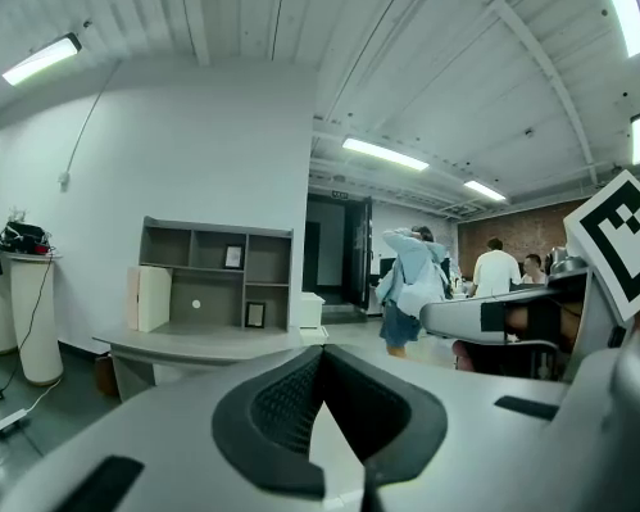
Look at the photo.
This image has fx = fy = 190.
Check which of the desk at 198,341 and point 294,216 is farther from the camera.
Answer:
point 294,216
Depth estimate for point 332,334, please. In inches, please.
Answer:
about 119.8 in
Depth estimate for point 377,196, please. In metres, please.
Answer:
about 3.994 m
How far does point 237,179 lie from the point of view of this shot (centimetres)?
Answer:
about 113.4 cm
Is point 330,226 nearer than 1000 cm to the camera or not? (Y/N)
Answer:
Y
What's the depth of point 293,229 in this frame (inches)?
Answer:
about 44.7 in
